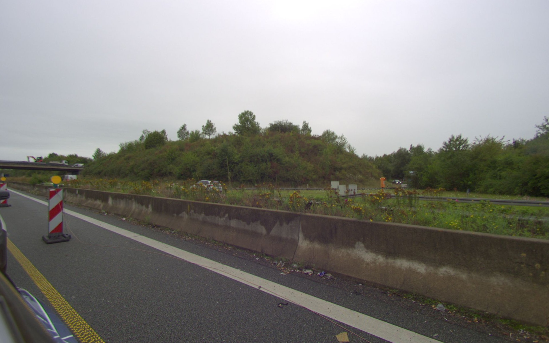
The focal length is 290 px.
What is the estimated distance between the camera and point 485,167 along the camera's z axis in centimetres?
3382

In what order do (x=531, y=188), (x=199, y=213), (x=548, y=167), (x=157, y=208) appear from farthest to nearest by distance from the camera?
(x=531, y=188) > (x=548, y=167) > (x=157, y=208) > (x=199, y=213)

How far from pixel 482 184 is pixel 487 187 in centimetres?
90

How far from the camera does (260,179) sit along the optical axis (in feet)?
191

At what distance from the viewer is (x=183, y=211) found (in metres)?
7.45

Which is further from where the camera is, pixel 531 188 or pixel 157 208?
pixel 531 188

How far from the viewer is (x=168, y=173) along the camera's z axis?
6579 centimetres

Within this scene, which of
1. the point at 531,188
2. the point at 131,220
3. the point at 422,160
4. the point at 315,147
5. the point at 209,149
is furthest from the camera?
the point at 315,147

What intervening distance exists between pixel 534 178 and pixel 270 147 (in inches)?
1725

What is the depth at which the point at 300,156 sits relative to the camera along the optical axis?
221 feet

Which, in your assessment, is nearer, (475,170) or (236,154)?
(475,170)

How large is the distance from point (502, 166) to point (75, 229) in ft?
127

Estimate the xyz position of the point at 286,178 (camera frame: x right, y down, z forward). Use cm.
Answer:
(331, 158, 5800)

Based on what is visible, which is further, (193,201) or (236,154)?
(236,154)

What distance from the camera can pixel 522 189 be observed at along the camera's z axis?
27.0m

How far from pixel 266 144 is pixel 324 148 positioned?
14756mm

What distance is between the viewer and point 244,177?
5804 centimetres

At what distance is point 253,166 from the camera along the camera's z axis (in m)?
58.6

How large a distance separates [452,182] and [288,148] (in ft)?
118

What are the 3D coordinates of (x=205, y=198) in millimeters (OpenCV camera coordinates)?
(-1755, 739, 7706)

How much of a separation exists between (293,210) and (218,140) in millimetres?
71621

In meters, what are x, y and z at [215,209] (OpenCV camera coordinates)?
(-1.23, 0.86, 6.44)

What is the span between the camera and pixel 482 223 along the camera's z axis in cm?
388
